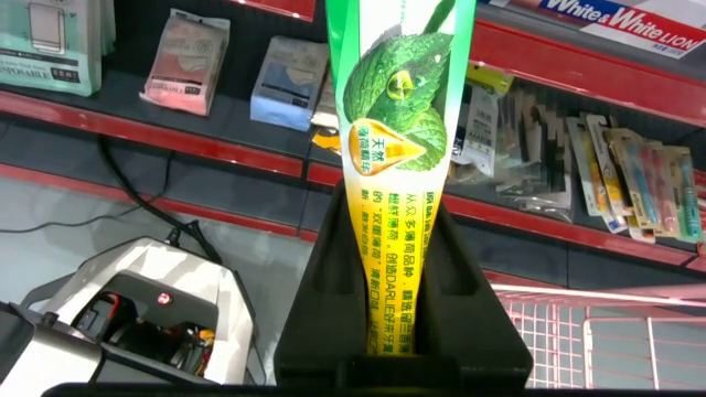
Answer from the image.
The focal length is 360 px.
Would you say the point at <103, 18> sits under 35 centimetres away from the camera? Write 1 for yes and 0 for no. 0
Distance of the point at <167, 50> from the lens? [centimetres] The point at <167, 50> sits 71.2 centimetres from the camera.
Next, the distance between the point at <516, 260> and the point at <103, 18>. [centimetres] In the real scene, the point at <516, 260> and the point at <103, 18> are separated by 123.5 centimetres, point to point.
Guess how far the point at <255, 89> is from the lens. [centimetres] The point at <255, 89> sits 69.9 centimetres from the camera.
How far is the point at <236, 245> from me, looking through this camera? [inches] Looking through the camera, the point at <236, 245> is about 46.0 inches away.
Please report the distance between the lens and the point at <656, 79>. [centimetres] The point at <656, 79> is at a depth of 34.7 centimetres.
